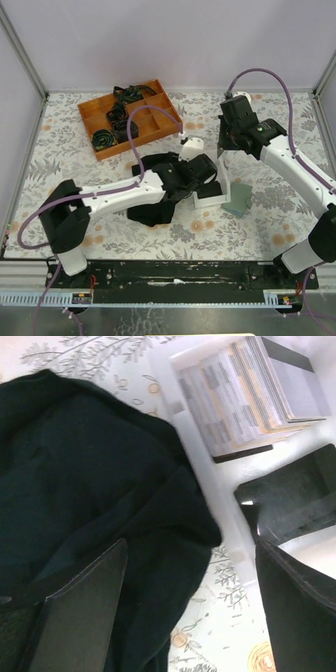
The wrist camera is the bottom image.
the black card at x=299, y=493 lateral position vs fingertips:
8.4 cm to the right
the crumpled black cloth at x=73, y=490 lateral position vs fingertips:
7.0 cm to the left
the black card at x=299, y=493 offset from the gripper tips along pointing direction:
7.9 cm
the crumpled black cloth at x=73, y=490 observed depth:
17.6 cm
